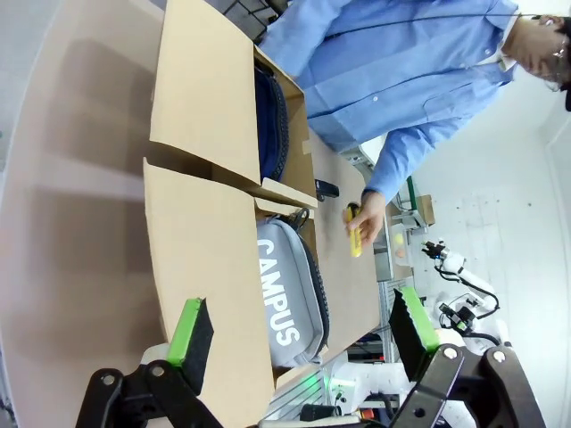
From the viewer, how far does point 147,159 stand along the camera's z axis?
35.8 cm

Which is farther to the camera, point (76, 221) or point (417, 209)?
point (417, 209)

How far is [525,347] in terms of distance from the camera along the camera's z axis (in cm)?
231.0

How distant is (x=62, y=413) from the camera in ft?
0.673

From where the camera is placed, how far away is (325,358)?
69.6 centimetres

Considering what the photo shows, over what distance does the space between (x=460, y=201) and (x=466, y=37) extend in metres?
2.854

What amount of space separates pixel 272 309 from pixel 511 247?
313.5cm

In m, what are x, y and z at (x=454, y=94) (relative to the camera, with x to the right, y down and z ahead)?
(0.402, -0.297, 0.658)

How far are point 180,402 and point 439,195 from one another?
3.499 metres

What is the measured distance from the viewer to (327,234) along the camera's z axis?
2.711 ft

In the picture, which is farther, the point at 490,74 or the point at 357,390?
the point at 357,390

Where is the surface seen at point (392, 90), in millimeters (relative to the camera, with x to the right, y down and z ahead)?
(248, -298, 684)

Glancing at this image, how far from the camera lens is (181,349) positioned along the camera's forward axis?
0.101m

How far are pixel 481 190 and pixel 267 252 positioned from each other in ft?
10.542

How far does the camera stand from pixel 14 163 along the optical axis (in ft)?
0.699

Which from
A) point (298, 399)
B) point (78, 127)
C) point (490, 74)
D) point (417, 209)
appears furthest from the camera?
point (417, 209)

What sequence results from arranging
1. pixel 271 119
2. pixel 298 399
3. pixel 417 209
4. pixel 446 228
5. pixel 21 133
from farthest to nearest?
pixel 446 228, pixel 417 209, pixel 298 399, pixel 271 119, pixel 21 133

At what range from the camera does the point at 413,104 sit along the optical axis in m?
0.703

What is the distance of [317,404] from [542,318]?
272.6cm

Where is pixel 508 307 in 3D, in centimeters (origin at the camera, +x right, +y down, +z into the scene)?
(214.3, 85.2, 251.7)

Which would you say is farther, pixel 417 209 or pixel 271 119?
pixel 417 209

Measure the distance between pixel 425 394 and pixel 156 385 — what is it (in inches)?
3.02

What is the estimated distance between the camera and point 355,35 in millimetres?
606
